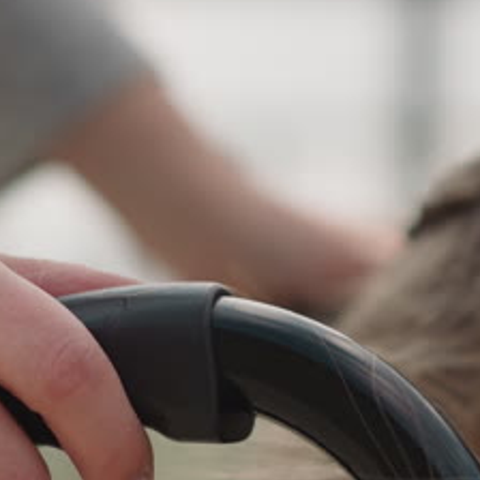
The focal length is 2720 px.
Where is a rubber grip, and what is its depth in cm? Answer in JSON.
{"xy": [157, 361], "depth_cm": 55.9}
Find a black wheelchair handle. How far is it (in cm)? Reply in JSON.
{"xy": [271, 378], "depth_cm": 55.6}
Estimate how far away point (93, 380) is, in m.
0.558
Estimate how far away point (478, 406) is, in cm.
78.5
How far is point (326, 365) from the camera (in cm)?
55.4
